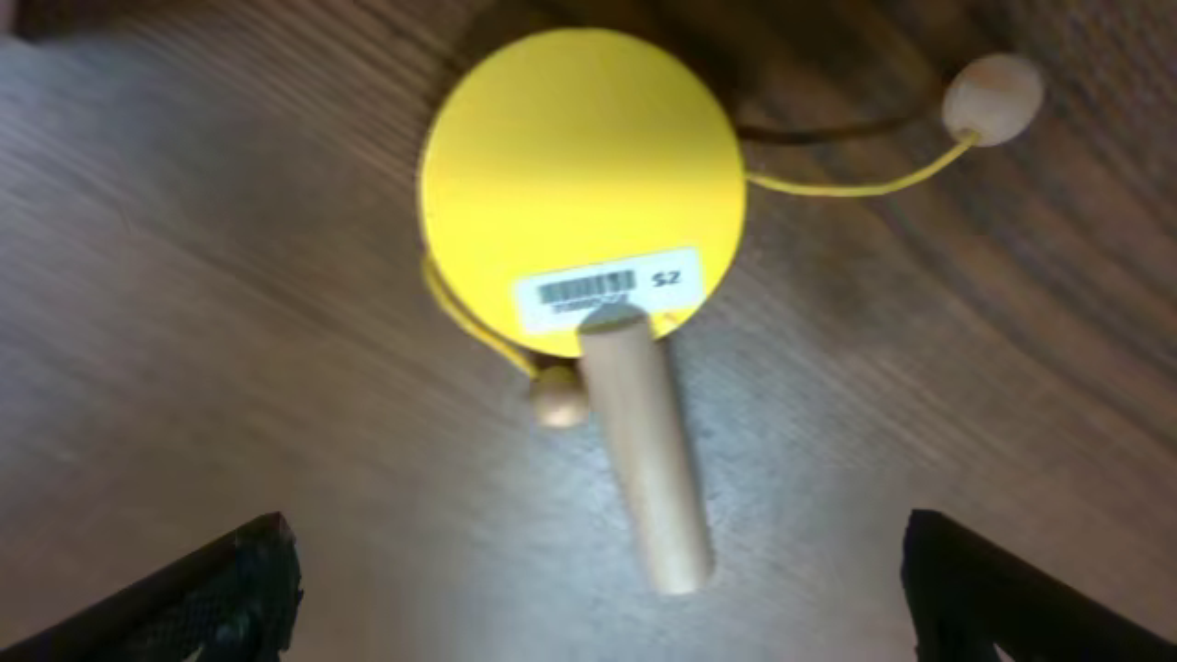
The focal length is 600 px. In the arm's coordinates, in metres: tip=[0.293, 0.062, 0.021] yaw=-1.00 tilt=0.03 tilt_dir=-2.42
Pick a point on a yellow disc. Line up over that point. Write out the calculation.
Yellow disc: pixel (582, 166)
Where the gripper would land: (582, 424)
Gap right in the picture ≈ 0.000 m
Gap up in the picture ≈ 0.056 m
Picture right, in the arm's axes = (cos(yaw), sin(yaw)) = (cos(-1.00), sin(-1.00)) = (0.540, -0.841)
Picture up, in the arm's axes = (-sin(yaw), cos(yaw)) = (0.841, 0.540)
Move = gap right × picture right + gap up × picture up = 0.000 × (0.540, -0.841) + 0.056 × (0.841, 0.540) = (0.047, 0.030) m
Target = tip + move = (0.293, 0.062) + (0.047, 0.030) = (0.340, 0.092) m
Length of the move = √(0.047² + 0.030²) = 0.056 m
Lined up before the move (within 0.02 m)? 0.056 ≥ 0.02, so no
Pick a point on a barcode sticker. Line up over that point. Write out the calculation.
Barcode sticker: pixel (651, 282)
Where the gripper would land: (582, 424)
Gap right in the picture ≈ 0.011 m
Gap up in the picture ≈ 0.037 m
Picture right, in the arm's axes = (cos(yaw), sin(yaw)) = (cos(-1.00), sin(-1.00)) = (0.540, -0.841)
Picture up, in the arm's axes = (-sin(yaw), cos(yaw)) = (0.841, 0.540)
Move = gap right × picture right + gap up × picture up = 0.011 × (0.540, -0.841) + 0.037 × (0.841, 0.540) = (0.037, 0.011) m
Target = tip + move = (0.293, 0.062) + (0.037, 0.011) = (0.330, 0.073) m
Length of the move = √(0.037² + 0.011²) = 0.039 m
Lined up before the move (within 0.02 m)? 0.039 ≥ 0.02, so no
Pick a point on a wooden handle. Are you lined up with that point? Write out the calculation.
Wooden handle: pixel (622, 365)
Where the gripper would land: (582, 424)
Gap right in the picture ≈ 0.007 m
Gap up in the picture ≈ 0.023 m
Picture right, in the arm's axes = (cos(yaw), sin(yaw)) = (cos(-1.00), sin(-1.00)) = (0.540, -0.841)
Picture up, in the arm's axes = (-sin(yaw), cos(yaw)) = (0.841, 0.540)
Move = gap right × picture right + gap up × picture up = 0.007 × (0.540, -0.841) + 0.023 × (0.841, 0.540) = (0.023, 0.007) m
Target = tip + move = (0.293, 0.062) + (0.023, 0.007) = (0.316, 0.069) m
Length of the move = √(0.023² + 0.007²) = 0.024 m
Lined up (within 0.02 m)? 0.024 ≥ 0.02, so no
